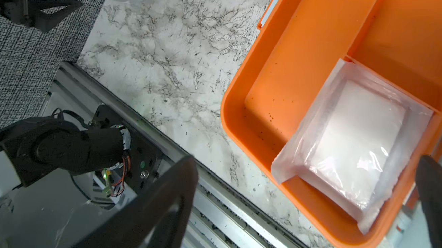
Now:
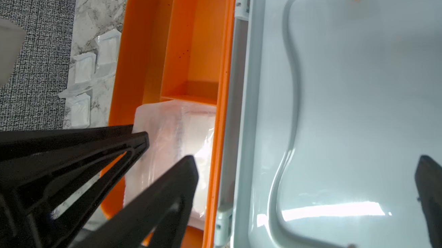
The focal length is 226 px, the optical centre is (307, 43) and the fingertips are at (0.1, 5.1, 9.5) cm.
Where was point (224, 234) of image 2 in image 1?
[402, 238]
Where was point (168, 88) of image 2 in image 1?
[353, 47]
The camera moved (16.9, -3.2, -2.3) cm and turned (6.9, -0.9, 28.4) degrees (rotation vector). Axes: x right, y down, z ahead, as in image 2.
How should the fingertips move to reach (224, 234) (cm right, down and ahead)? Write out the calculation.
Same point in image 1: (402, 238)
Lens distortion: small
Without the rotation = (402, 238) rotated by (-6.9, 0.9, -28.4) degrees = (514, 211)
Parallax in x = 514 - 224 = 290 px
Pixels from centre = 514 - 307 = 207 px
Depth = (focal length * move right - pixels from centre * move ahead) / parallax = (226 * 16.9 - 207 * (-2.3)) / 290 = (3819.4 - (-476.1)) / 290 = 4295.5 / 290 = 14.8 cm
Right of the camera ~ -5.4 cm
Down from the camera ~ 11.7 cm
From the fingertips = (right, down, depth) - fingertips = (-5.4, 11.7, 14.8) - (0.1, 5.1, 9.5) = (-5.5, 6.6, 5.3) cm
Is that point where the fingertips would close? no
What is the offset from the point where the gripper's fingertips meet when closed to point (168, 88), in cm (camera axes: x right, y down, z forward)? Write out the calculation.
Same point in image 1: (353, 47)
Lens distortion: small
Without the rotation = (353, 47) rotated by (-6.9, 0.9, -28.4) degrees = (360, 50)
Parallax in x = 360 - 168 = 192 px
Pixels from centre = 360 - 307 = 53 px
Depth = (focal length * move right - pixels from centre * move ahead) / parallax = (226 * 16.9 - 53 * (-2.3)) / 192 = (3819.4 - (-121.9)) / 192 = 3941.3 / 192 = 20.5 cm
Right of the camera ~ -12.6 cm
Down from the camera ~ 3.8 cm
From the fingertips = (right, down, depth) - fingertips = (-12.6, 3.8, 20.5) - (0.1, 5.1, 9.5) = (-12.7, -1.3, 11.0) cm
Is that point where the fingertips would close? no
